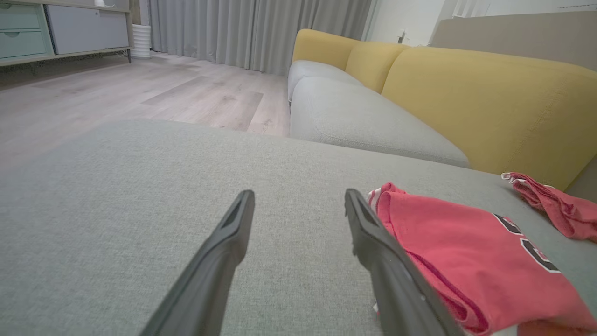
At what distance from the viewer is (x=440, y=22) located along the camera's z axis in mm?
1561

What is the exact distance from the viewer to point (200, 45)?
3.35m

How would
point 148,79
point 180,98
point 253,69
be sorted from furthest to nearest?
point 253,69 > point 148,79 > point 180,98

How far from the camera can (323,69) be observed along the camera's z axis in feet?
6.60

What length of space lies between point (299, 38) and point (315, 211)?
2855 millimetres

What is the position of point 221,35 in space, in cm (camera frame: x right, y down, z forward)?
(-112.5, -209.6, 329.2)

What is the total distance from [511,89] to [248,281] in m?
0.94

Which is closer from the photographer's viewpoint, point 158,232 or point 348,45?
point 158,232

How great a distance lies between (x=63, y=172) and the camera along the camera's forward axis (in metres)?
0.27

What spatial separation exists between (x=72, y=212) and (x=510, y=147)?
0.99 metres

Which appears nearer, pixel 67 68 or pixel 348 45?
pixel 67 68

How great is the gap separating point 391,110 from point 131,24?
2830 millimetres

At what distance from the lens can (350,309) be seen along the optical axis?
19.0 centimetres

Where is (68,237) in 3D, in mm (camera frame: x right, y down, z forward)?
(-205, 54, 192)

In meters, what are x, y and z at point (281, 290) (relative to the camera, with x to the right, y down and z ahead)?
(-0.014, 0.096, 0.192)

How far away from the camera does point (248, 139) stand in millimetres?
434

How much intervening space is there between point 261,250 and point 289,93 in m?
1.88

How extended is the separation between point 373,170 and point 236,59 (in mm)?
3715

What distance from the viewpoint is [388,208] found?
24.6 centimetres

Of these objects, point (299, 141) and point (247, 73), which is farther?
point (247, 73)

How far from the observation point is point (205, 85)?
219.1cm

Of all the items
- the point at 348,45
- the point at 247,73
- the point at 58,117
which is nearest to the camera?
the point at 58,117

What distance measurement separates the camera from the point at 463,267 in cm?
20.1
